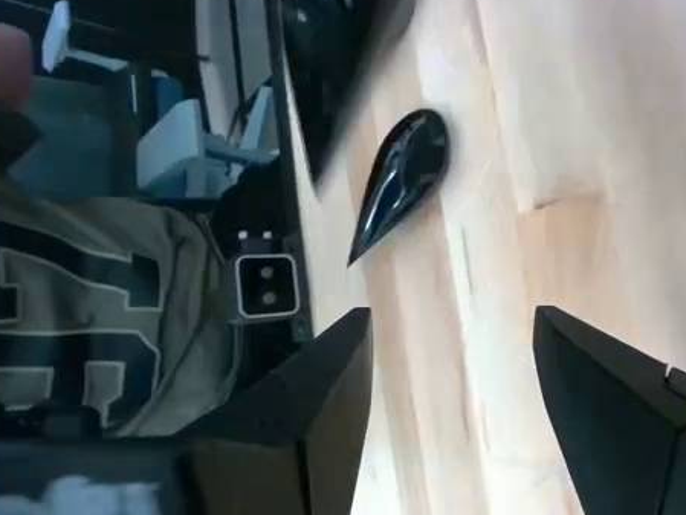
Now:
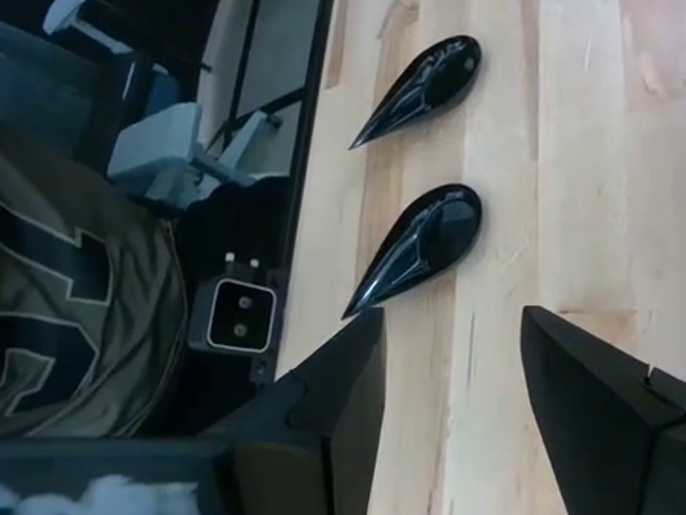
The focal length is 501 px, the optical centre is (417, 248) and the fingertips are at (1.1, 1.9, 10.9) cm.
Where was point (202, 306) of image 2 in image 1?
[228, 285]
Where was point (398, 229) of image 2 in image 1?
[377, 169]
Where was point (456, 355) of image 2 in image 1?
[455, 273]
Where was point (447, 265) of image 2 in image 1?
[428, 190]
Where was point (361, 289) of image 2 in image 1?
[359, 233]
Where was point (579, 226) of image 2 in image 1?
[538, 119]
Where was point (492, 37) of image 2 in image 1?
out of view
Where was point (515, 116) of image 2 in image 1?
[460, 31]
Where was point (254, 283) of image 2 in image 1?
[271, 253]
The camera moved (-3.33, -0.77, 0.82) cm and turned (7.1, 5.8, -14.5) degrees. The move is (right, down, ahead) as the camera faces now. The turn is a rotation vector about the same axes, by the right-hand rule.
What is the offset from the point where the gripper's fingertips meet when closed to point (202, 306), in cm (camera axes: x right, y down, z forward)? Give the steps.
Same point in image 1: (228, 285)
Lens distortion: small
Corrected for the turn = (228, 285) rotated by (-7.1, -5.8, 14.5) degrees = (154, 292)
Disparity in x = 154 − 202 = -48 px
Pixels from centre = 154 − 417 = -263 px
Depth = (focal length × move right − pixels from centre × move ahead) / disparity = (501 × (-3.33) − (-263) × 0.82) / (-48) = (-1668.33 − (-215.66)) / (-48) = -1452.67 / (-48) = 30.3 cm
Right of the camera = (x − centre x) × depth / focal length = (202 − 417) × 30.3 / 501 = -13.0 cm
Down from the camera = (y − centre y) × depth / focal length = (306 − 248) × 30.3 / 501 = 3.5 cm
From the fingertips = (right, down, depth) − fingertips = (-13.0, 3.5, 30.3) − (1.1, 1.9, 10.9) = (-14.1, 1.6, 19.4) cm
Between the fingers? no
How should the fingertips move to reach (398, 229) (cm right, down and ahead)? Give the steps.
Same point in image 1: (377, 169)
Lens distortion: small
Corrected for the turn = (377, 169) rotated by (-7.1, -5.8, 14.5) degrees = (340, 217)
Disparity in x = 340 − 398 = -58 px
Pixels from centre = 340 − 417 = -77 px
Depth = (focal length × move right − pixels from centre × move ahead) / disparity = (501 × (-3.33) − (-77) × 0.82) / (-58) = (-1668.33 − (-63.14)) / (-58) = -1605.19 / (-58) = 27.7 cm
Right of the camera = (x − centre x) × depth / focal length = (398 − 417) × 27.7 / 501 = -1.1 cm
Down from the camera = (y − centre y) × depth / focal length = (229 − 248) × 27.7 / 501 = -1.1 cm
From the fingertips = (right, down, depth) − fingertips = (-1.1, -1.1, 27.7) − (1.1, 1.9, 10.9) = (-2.2, -3.0, 16.8) cm
Between the fingers? no
